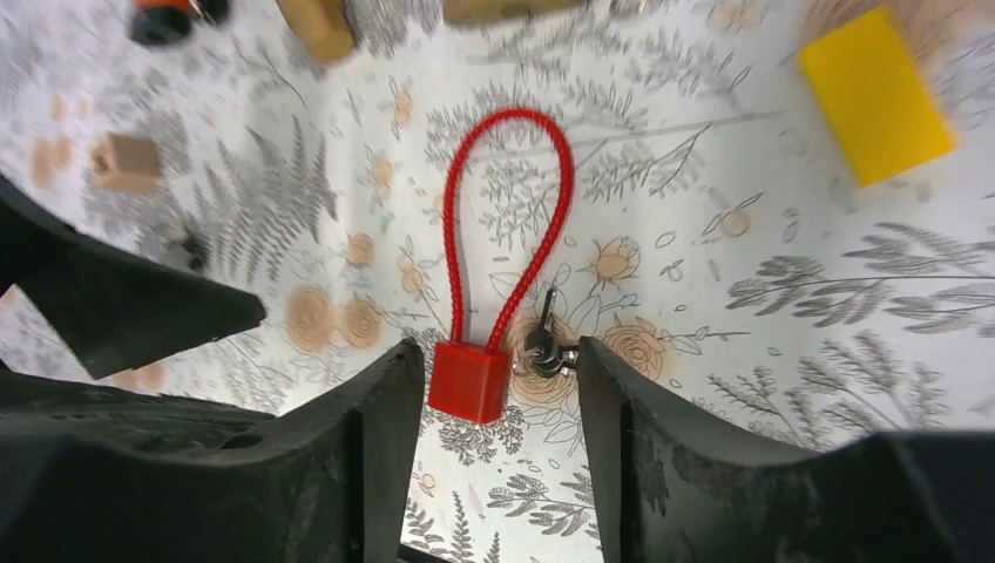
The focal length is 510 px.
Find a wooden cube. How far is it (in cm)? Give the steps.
Location: (126, 169)
Endpoints: (123, 190), (128, 136)
Size in pixels = √((128 - 123)² + (190 - 136)²) = 54 px
Real size ≈ 3.8 cm
Depth = focal length · real size / size in pixels = 510 · 3.8 / 54 = 35.9 cm
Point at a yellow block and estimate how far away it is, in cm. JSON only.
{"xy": [858, 65], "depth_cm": 15.9}
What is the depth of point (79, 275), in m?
0.203
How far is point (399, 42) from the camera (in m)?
0.259
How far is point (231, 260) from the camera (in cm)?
32.8
